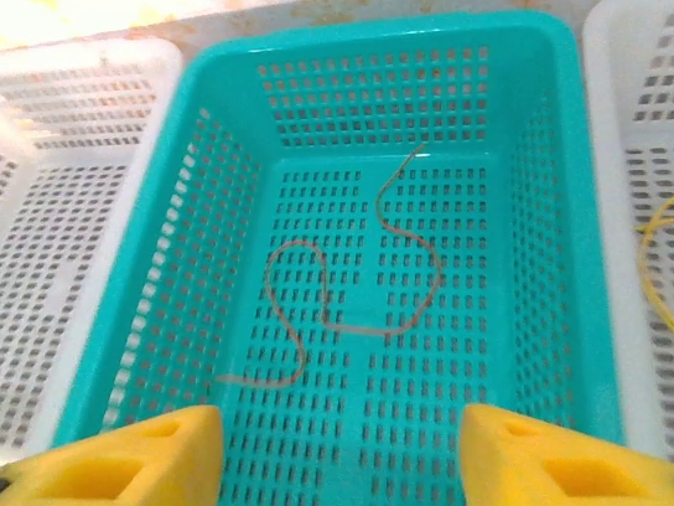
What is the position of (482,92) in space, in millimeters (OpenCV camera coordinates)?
(103, -114, 339)

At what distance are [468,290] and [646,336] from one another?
13.8 cm

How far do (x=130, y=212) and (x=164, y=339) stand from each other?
0.267 ft

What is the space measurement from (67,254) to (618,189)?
1.395ft

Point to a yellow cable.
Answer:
(642, 264)

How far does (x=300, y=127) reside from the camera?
39.2cm

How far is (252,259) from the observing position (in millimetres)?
383

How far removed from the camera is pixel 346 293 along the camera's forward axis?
1.163 ft

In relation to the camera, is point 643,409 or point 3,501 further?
point 643,409

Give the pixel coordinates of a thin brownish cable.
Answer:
(367, 331)

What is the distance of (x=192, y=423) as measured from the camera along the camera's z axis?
8.2 centimetres

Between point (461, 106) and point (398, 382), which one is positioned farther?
point (461, 106)

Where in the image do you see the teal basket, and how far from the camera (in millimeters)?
(559, 200), 254 millimeters

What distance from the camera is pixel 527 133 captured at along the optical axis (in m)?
0.319

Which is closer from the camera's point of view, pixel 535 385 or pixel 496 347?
pixel 535 385

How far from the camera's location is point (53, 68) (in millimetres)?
402

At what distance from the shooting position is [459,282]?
33.9 cm

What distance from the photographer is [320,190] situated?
0.399 metres

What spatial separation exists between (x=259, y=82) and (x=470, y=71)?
154mm

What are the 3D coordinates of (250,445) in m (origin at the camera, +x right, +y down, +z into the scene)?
(-0.057, 0.128, 0.323)
